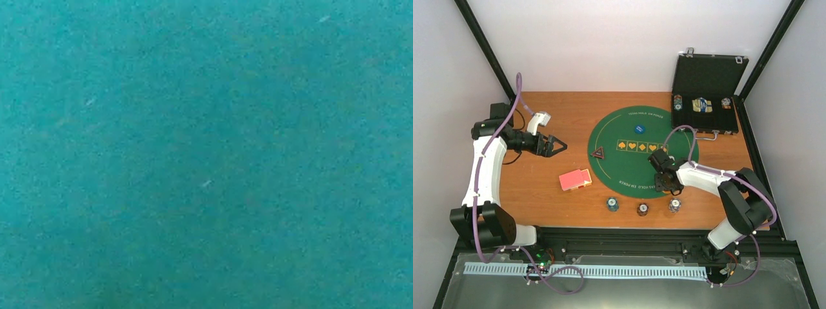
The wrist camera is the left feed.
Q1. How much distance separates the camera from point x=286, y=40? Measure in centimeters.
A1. 9.2 cm

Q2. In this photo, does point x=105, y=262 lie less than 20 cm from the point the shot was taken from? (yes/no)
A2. Yes

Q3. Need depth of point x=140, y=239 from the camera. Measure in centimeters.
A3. 9.3 cm

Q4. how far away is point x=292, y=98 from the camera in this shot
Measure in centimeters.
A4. 9.3 cm

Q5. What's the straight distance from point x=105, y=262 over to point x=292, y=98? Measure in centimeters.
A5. 4.0 cm

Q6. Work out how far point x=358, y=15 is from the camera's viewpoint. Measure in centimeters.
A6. 9.2 cm

